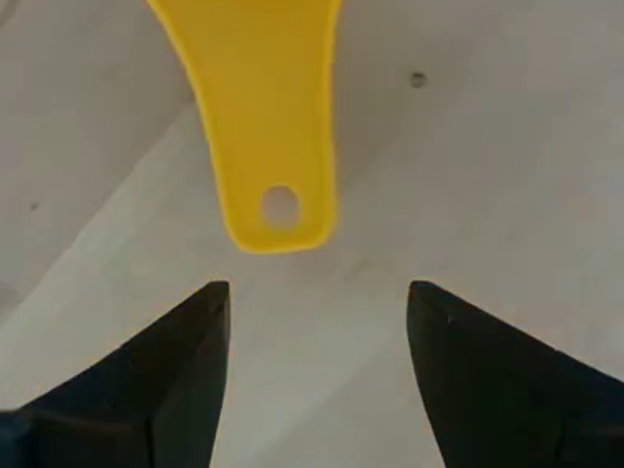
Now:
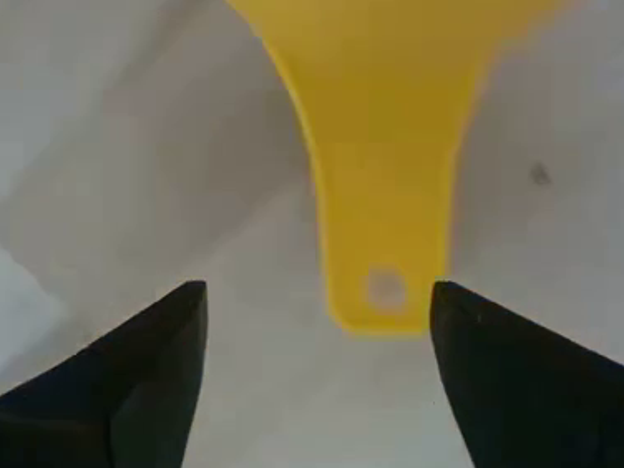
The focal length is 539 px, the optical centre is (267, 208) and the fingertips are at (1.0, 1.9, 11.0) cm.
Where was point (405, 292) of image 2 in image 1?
[300, 210]
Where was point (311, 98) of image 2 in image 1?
[185, 30]
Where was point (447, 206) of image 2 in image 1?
[324, 115]
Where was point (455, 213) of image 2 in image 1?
[340, 125]
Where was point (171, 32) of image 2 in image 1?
out of view
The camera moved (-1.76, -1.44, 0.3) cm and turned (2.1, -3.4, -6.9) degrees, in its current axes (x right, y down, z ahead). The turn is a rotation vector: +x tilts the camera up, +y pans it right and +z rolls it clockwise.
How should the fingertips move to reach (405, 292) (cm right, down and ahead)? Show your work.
Same point in image 1: (300, 210)
Lens distortion: small
Corrected for the turn = (300, 210) rotated by (-2.1, 3.4, 6.9) degrees = (331, 236)
Shift in x = 331 − 405 = -74 px
Pixels from centre = 331 − 267 = 64 px
Depth = (focal length × move right − pixels from centre × move ahead) ÷ shift = (539 × (-1.76) − 64 × 0.3) ÷ (-74) = (-948.64 − 19.2) ÷ (-74) = -967.84 ÷ (-74) = 13.1 cm
Right of the camera = (x − centre x) × depth ÷ focal length = (405 − 267) × 13.1 ÷ 539 = 3.4 cm
Down from the camera = (y − centre y) × depth ÷ focal length = (292 − 208) × 13.1 ÷ 539 = 2.0 cm
From the fingertips = (right, down, depth) − fingertips = (3.4, 2.0, 13.1) − (1.0, 1.9, 11.0) = (2.4, 0.1, 2.1) cm
Would the fingertips close on that exact spot? no
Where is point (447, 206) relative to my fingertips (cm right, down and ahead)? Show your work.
Same point in image 1: (324, 115)
Lens distortion: small
Corrected for the turn = (324, 115) rotated by (-2.1, 3.4, 6.9) degrees = (366, 144)
Shift in x = 366 − 447 = -81 px
Pixels from centre = 366 − 267 = 99 px
Depth = (focal length × move right − pixels from centre × move ahead) ÷ shift = (539 × (-1.76) − 99 × 0.3) ÷ (-81) = (-948.64 − 29.7) ÷ (-81) = -978.34 ÷ (-81) = 12.1 cm
Right of the camera = (x − centre x) × depth ÷ focal length = (447 − 267) × 12.1 ÷ 539 = 4.0 cm
Down from the camera = (y − centre y) × depth ÷ focal length = (206 − 208) × 12.1 ÷ 539 = 0.0 cm
From the fingertips = (right, down, depth) − fingertips = (4.0, 0.0, 12.1) − (1.0, 1.9, 11.0) = (3.0, -1.9, 1.1) cm
Would the fingertips close on that exact spot? no
